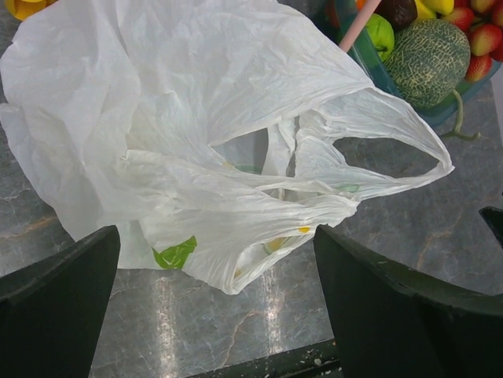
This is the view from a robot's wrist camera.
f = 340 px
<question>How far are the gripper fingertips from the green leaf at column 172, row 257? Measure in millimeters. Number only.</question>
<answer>141</answer>
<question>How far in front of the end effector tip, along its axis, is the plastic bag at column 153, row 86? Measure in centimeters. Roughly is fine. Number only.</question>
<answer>18</answer>
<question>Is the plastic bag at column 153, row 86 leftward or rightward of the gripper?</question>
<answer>left</answer>
